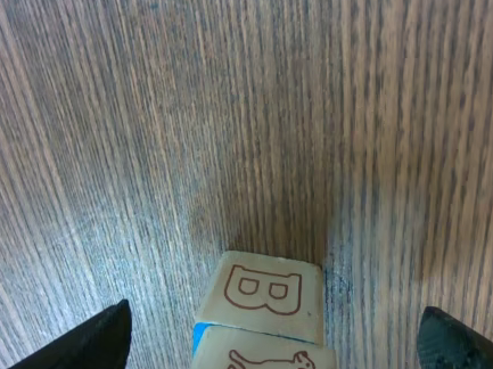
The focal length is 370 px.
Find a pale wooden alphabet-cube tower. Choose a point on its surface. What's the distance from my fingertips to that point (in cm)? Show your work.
Where the fingertips would meet: at (273, 324), depth ≈ 9.5 cm
Pale wooden alphabet-cube tower: at (261, 355), depth ≈ 7.7 cm
Ahead = object depth - fingertip depth = 7.7 - 9.5 = -1.8 cm
Right of the fingertips ≈ -0.3 cm
Down from the fingertips ≈ 0.0 cm
Straight-line distance = sqrt(ahead^2 + right^2 + down^2) = sqrt((-1.8)^2 + (-0.3)^2 + 0.0^2) = 1.8 cm
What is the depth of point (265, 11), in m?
0.084
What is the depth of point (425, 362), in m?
0.091
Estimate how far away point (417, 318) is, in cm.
11.2
